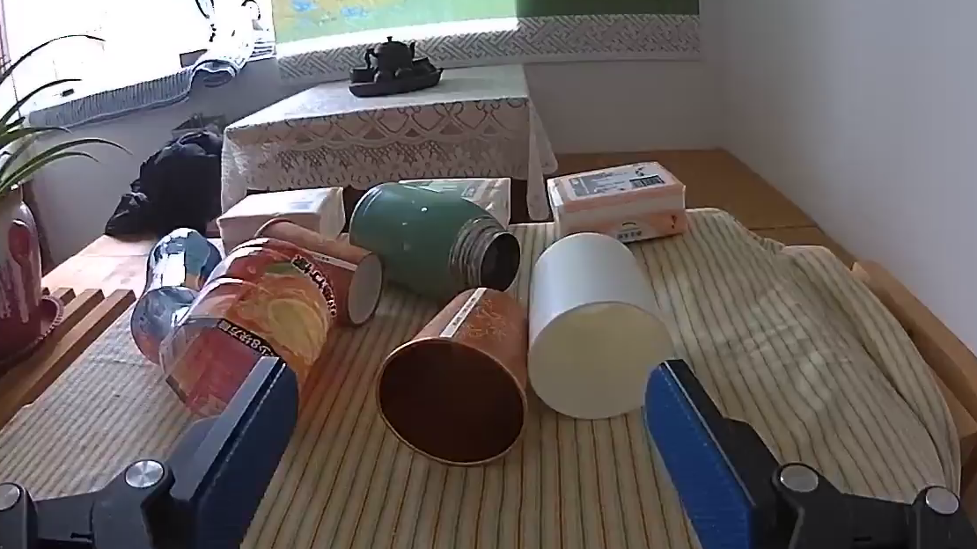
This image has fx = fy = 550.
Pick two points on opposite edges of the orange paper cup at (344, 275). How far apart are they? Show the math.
Physical size ≈ 8.8 cm
Edges: (296, 223), (375, 309)
Apparent size = √((375 - 296)² + (309 - 223)²) = 117 px
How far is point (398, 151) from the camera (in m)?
1.17
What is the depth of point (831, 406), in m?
0.24
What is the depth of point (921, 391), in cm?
24.7
